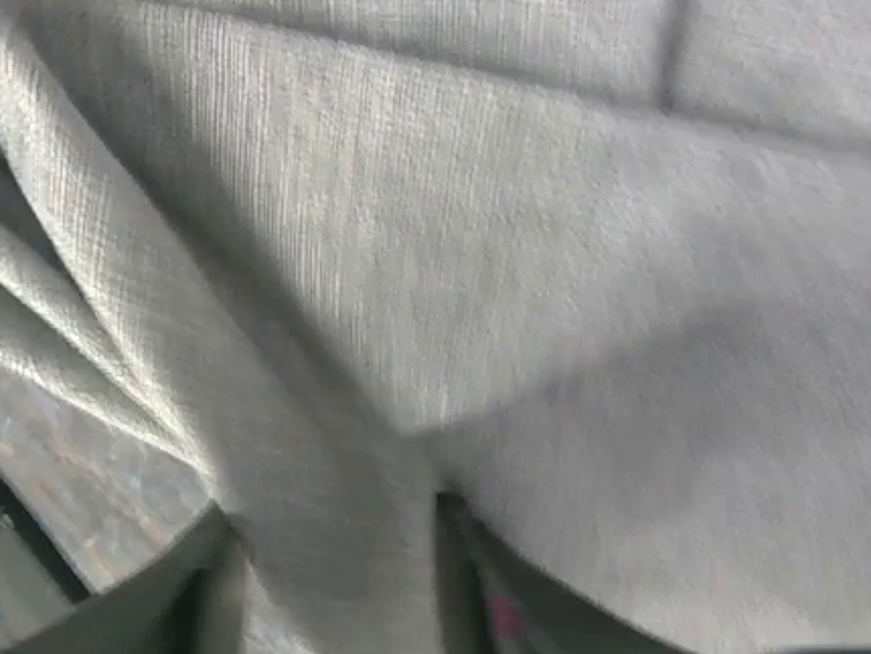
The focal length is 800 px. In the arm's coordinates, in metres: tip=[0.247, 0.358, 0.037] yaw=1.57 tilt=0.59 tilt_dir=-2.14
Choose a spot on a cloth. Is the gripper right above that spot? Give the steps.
Cloth: at (590, 223)
Going straight down, the gripper lands at: (340, 513)
Gap right in the picture ≈ 0.034 m
Gap up in the picture ≈ 0.058 m
Picture right, in the arm's axes = (cos(yaw), sin(yaw)) = (cos(1.57), sin(1.57)) = (0.001, 1.000)
Picture up, in the arm's axes = (-sin(yaw), cos(yaw)) = (-1.000, 0.001)
Move = gap right · picture right + gap up · picture up = 0.034 · (0.001, 1.000) + 0.058 · (-1.000, 0.001) = (-0.058, 0.034) m
New position = tip + move = (0.247, 0.358) + (-0.058, 0.034) = (0.189, 0.392) m
Distance to move = √((-0.058)² + 0.034²) = 0.067 m
Lined up (within 0.02 m)? 0.067 ≥ 0.02, so no
